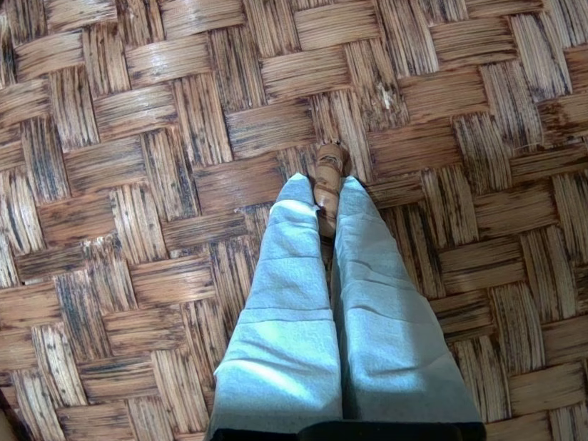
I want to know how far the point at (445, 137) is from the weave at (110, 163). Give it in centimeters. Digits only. 10.0
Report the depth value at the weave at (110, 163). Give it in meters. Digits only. 0.140
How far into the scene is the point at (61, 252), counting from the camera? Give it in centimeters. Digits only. 14.2
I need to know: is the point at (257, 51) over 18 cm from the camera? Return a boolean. false
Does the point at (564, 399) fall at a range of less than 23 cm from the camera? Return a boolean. true
